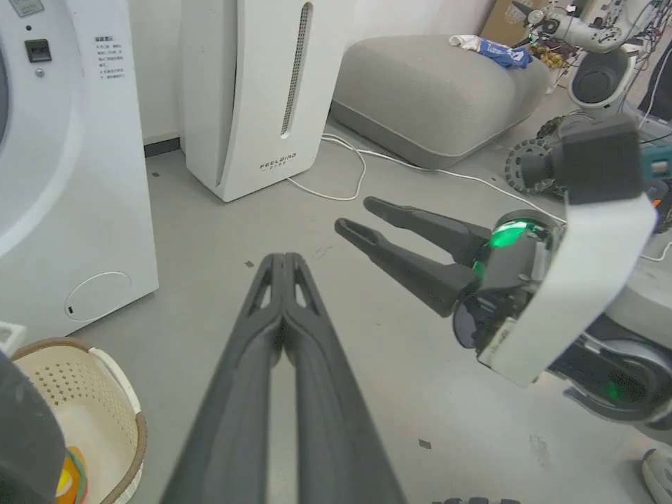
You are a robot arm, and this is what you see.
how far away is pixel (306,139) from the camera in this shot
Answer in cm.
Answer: Roughly 99.9cm.
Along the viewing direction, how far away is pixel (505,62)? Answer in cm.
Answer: I'd estimate 143.2cm.
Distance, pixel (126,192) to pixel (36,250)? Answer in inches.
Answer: My estimate is 5.6in.
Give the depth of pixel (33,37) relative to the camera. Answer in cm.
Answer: It's about 29.2cm away.
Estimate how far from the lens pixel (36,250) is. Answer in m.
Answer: Pixel (36,250) sits about 0.413m away.
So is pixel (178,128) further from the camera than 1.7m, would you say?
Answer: no
